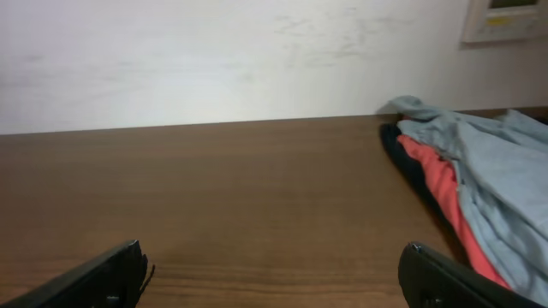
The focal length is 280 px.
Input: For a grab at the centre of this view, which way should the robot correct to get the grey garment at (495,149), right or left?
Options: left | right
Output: right
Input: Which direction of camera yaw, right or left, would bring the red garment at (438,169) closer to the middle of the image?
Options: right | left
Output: right
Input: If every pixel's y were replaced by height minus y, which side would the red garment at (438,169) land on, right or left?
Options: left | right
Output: right
